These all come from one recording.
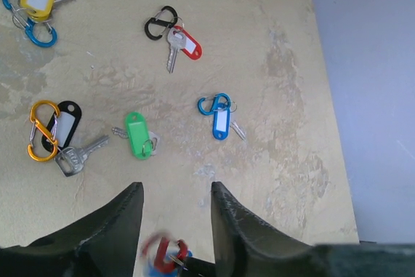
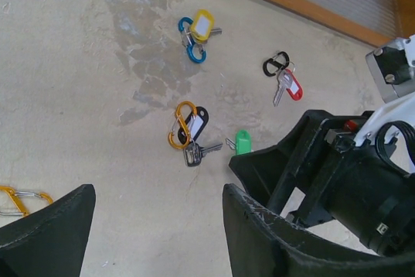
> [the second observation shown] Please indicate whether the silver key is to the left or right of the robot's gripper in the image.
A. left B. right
B. right
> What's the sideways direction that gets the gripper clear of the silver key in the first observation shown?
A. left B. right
B. right
